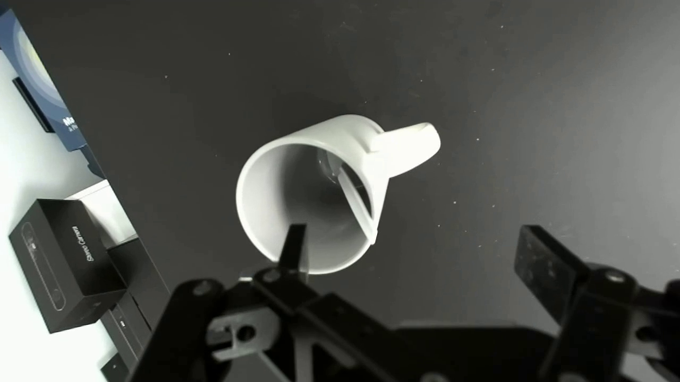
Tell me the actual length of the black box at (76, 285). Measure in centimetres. Around 22.8 centimetres.
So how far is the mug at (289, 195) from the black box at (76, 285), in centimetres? Around 50.7 centimetres.
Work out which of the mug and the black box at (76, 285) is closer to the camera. The mug.
